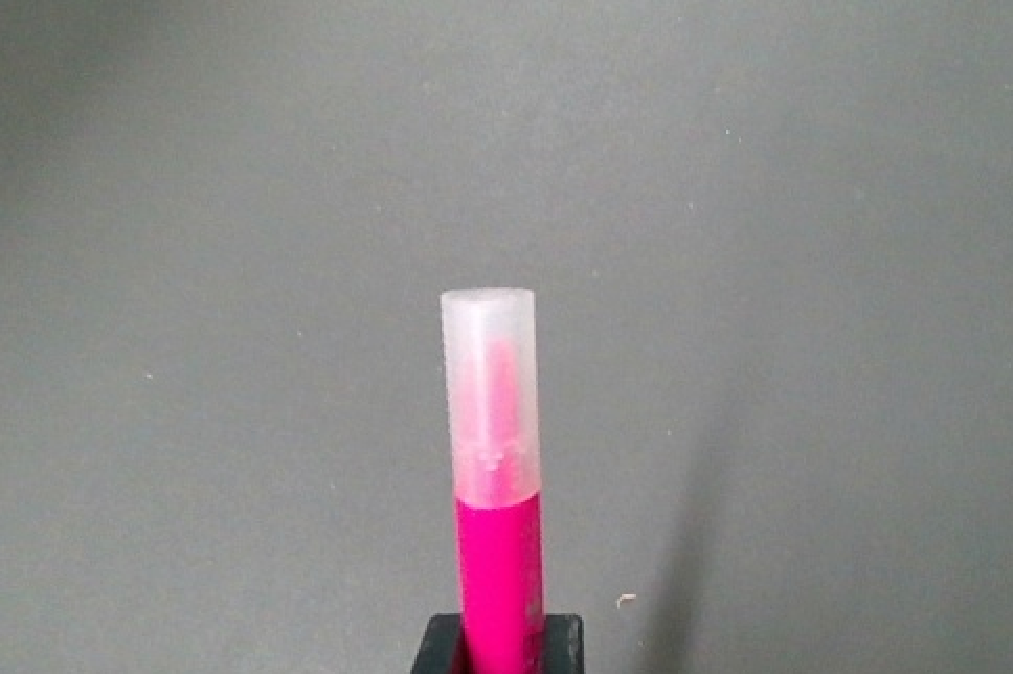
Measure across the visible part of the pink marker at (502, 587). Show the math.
Physical size ≈ 1.4 cm
Opposite edges: (460, 589), (542, 586)
Apparent size = √((542 − 460)² + (589 − 586)²) = 82 px
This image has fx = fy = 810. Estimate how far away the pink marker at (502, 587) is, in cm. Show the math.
Depth = focal length × physical size / apparent size = 810 × 1.4 / 82 = 13.8 cm
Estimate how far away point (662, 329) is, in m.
0.362
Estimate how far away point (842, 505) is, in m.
0.330
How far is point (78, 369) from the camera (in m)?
0.350
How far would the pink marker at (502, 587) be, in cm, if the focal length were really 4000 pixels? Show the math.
Depth = focal length × physical size / apparent size = 4000 × 1.4 / 82 = 68.3 cm
